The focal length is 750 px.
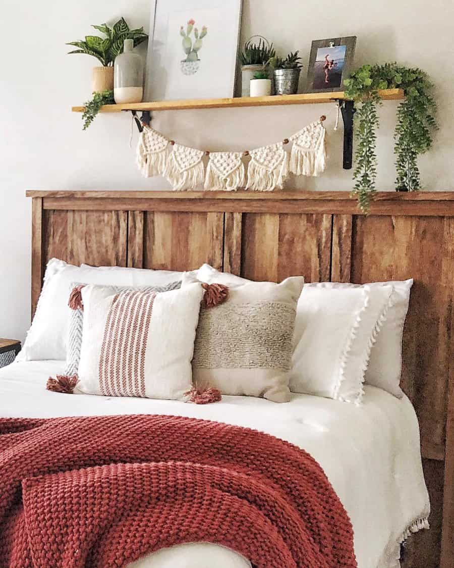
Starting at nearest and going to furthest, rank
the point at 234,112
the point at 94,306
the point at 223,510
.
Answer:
the point at 223,510, the point at 94,306, the point at 234,112

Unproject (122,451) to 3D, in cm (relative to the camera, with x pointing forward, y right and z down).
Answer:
(155, -22, 35)

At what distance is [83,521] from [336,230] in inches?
64.4

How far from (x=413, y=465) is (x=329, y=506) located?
2.66 ft

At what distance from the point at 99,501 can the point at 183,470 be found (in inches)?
7.7

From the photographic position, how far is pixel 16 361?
2.88m

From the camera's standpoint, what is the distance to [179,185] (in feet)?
9.71

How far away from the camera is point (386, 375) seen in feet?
8.05

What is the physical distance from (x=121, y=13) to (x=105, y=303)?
1.37 m

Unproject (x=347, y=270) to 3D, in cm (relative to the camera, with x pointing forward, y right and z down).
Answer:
(268, 43, -5)

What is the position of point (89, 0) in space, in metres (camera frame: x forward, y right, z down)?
(3.19, -0.59, -1.20)

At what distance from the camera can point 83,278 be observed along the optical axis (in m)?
2.90

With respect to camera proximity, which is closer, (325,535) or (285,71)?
(325,535)

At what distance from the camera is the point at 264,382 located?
2273 mm

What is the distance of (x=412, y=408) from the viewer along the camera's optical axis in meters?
2.51

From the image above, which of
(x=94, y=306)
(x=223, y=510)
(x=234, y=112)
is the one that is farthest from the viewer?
(x=234, y=112)

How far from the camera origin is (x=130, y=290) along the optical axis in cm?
258

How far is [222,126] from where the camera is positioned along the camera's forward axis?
2.96 meters

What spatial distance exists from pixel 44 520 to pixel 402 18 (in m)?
2.12

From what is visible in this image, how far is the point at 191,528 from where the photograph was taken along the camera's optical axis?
132cm

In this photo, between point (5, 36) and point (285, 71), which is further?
point (5, 36)

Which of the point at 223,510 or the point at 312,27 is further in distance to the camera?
the point at 312,27

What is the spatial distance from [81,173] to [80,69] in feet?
1.45
